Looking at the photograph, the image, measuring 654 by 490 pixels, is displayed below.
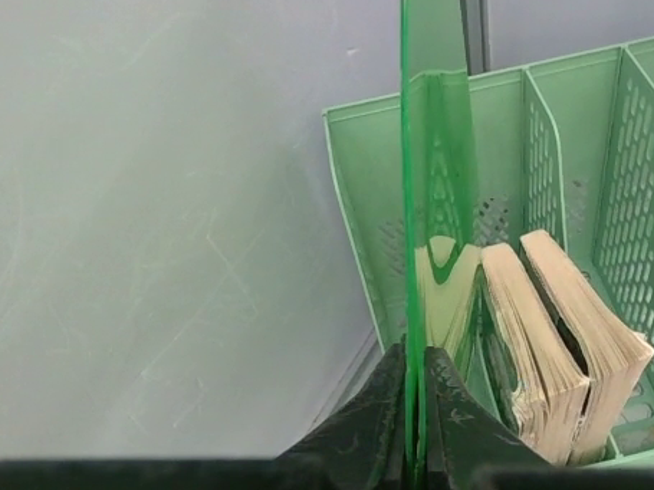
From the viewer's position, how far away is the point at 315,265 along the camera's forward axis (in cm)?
58.1

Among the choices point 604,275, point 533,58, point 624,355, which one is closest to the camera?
point 624,355

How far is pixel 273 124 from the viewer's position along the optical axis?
1.587 ft

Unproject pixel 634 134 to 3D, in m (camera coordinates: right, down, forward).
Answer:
(0.248, -0.091, 0.472)

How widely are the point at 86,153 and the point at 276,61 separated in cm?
16.2

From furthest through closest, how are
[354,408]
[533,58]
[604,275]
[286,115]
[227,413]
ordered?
[533,58] > [604,275] > [227,413] > [286,115] > [354,408]

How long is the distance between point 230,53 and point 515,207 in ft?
0.960

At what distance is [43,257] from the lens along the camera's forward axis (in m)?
0.365

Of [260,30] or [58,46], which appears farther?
[260,30]

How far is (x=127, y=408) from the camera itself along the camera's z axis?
443 mm

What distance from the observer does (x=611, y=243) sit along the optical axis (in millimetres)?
581

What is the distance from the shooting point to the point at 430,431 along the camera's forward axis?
0.296ft

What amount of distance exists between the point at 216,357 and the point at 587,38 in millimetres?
483

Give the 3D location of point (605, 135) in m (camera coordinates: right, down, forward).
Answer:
(0.247, -0.098, 0.522)

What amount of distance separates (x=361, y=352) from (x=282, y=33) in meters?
0.370

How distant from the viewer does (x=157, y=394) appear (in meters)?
0.463

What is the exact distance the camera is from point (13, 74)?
327 mm

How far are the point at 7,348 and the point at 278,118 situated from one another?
0.784ft

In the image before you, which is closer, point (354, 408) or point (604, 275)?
point (354, 408)

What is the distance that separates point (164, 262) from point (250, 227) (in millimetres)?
82

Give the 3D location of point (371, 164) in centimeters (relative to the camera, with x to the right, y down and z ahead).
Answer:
(3.8, -6.6, 51.4)

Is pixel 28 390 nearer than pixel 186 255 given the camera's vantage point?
Yes

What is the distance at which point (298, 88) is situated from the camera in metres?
0.495
